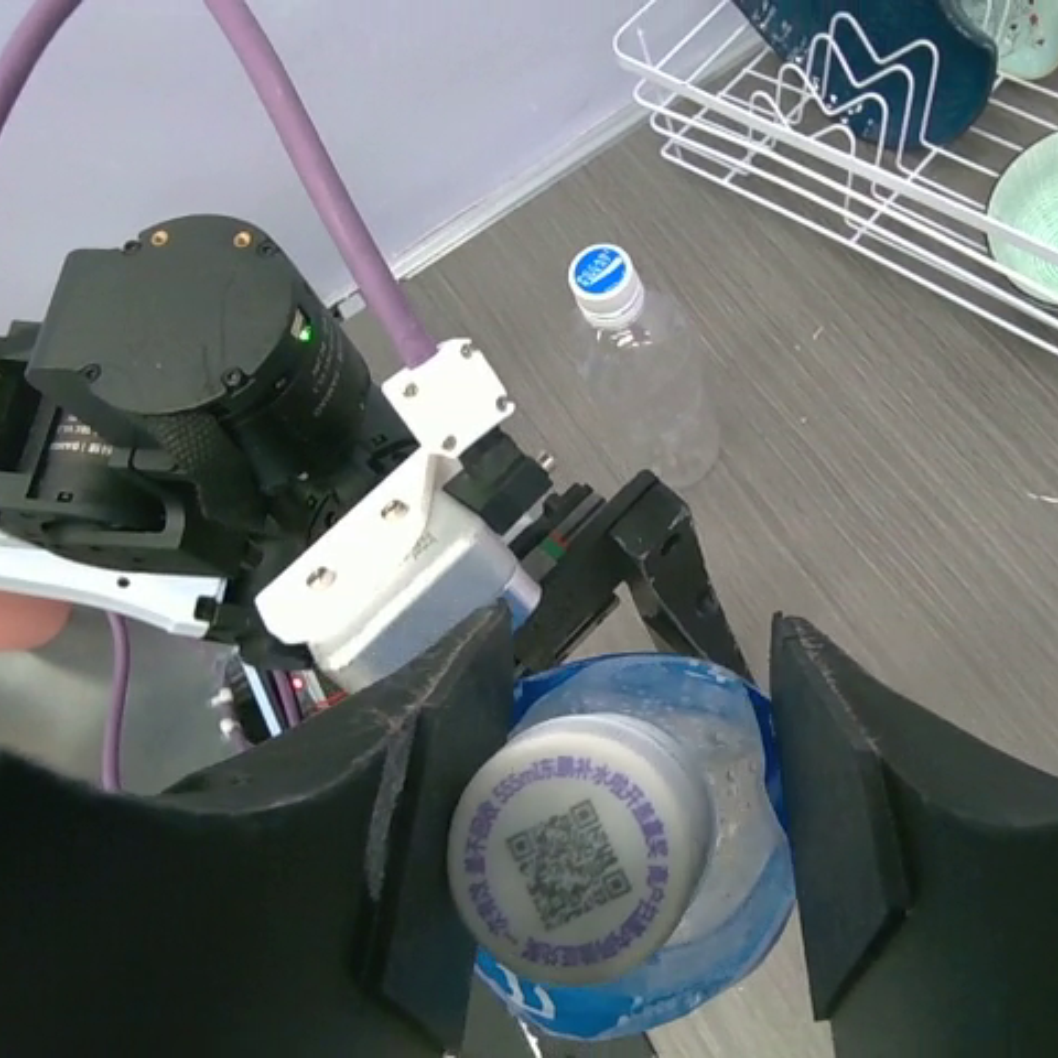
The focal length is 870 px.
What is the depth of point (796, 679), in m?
0.120
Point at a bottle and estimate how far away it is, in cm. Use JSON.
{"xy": [642, 351], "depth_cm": 42.7}
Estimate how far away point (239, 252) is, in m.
0.213
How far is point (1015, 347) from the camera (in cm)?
56.6
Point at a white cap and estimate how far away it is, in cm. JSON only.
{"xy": [583, 827], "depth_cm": 9.7}
